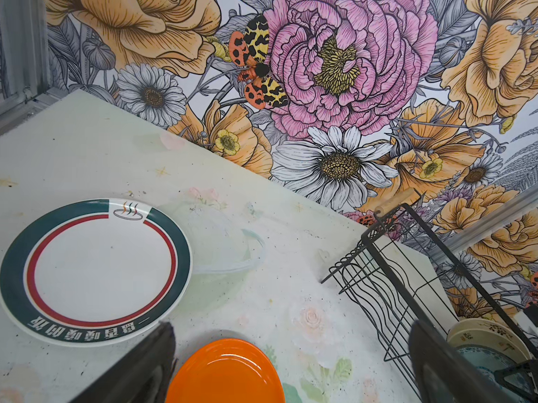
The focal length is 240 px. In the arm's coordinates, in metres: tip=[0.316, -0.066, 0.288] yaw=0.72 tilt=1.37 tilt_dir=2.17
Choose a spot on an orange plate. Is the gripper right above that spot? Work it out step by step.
Orange plate: pixel (225, 384)
Spot straight below the gripper: below the picture
Offset right in the picture: about 0.065 m
Offset up in the picture: about 0.052 m
Picture right, in the arm's axes = (cos(yaw), sin(yaw)) = (cos(0.72), sin(0.72)) = (0.752, 0.659)
Picture up, in the arm's axes = (-sin(yaw), cos(yaw)) = (-0.659, 0.752)
Move = offset right * picture right + offset up * picture up = 0.065 * (0.752, 0.659) + 0.052 * (-0.659, 0.752) = (0.015, 0.082) m
New position = tip + move = (0.316, -0.066) + (0.015, 0.082) = (0.331, 0.016) m
Distance to move = sqrt(0.015^2 + 0.082^2) = 0.083 m
Lined up (within 0.02 m)? 0.083 >= 0.02, so no
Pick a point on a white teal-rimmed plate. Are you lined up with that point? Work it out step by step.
White teal-rimmed plate: pixel (96, 269)
Spot straight below the gripper: below the picture
Offset right in the picture: about -0.123 m
Offset up in the picture: about 0.131 m
Picture right, in the arm's axes = (cos(yaw), sin(yaw)) = (cos(0.72), sin(0.72)) = (0.752, 0.659)
Picture up, in the arm's axes = (-sin(yaw), cos(yaw)) = (-0.659, 0.752)
Move = offset right * picture right + offset up * picture up = -0.123 * (0.752, 0.659) + 0.131 * (-0.659, 0.752) = (-0.179, 0.017) m
New position = tip + move = (0.316, -0.066) + (-0.179, 0.017) = (0.137, -0.049) m
Distance to move = sqrt((-0.179)^2 + 0.017^2) = 0.180 m
Lined up (within 0.02 m)? 0.180 >= 0.02, so no
